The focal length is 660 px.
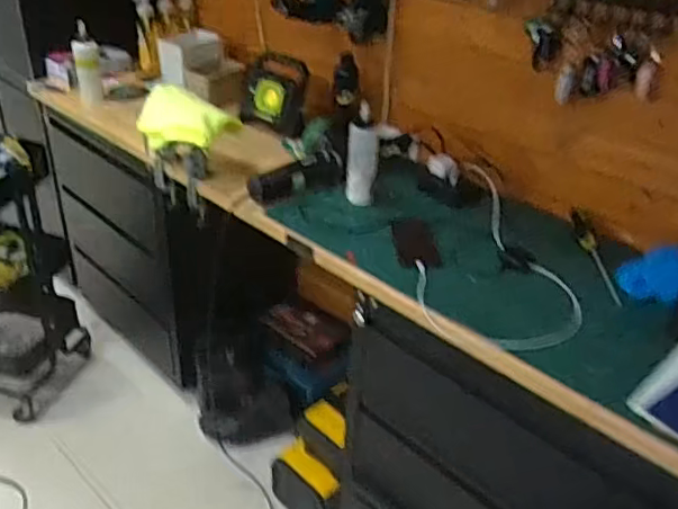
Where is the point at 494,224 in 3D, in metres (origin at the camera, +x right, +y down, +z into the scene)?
(0.314, -0.061, 1.349)

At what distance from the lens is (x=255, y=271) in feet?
6.089

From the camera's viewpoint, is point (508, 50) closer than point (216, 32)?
Yes

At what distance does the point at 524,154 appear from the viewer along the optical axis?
4.726ft

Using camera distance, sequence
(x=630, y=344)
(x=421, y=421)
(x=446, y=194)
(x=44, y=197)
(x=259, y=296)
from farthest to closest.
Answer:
(x=44, y=197) → (x=259, y=296) → (x=446, y=194) → (x=421, y=421) → (x=630, y=344)

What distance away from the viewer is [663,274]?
3.815 ft

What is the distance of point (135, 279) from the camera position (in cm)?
214.3

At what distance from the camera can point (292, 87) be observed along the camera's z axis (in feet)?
5.448

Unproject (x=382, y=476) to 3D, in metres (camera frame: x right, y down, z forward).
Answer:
(0.092, 0.471, 1.398)

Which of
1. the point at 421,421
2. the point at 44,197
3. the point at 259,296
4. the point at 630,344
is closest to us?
the point at 630,344

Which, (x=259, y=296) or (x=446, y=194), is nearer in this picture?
(x=446, y=194)

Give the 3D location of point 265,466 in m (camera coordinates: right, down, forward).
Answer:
(-0.196, 0.569, 1.751)

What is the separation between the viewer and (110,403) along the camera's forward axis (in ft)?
6.877

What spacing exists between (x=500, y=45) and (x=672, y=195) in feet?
1.513

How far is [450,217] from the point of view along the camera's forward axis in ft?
4.478

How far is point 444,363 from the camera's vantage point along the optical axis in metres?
1.169

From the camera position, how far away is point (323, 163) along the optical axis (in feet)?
4.669

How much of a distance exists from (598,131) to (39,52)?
1.628 meters

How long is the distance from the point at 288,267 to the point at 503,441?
943mm

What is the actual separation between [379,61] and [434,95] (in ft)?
0.563

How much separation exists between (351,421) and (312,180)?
0.531 meters

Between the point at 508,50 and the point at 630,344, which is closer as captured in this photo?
the point at 630,344

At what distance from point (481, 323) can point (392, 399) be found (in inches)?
11.18
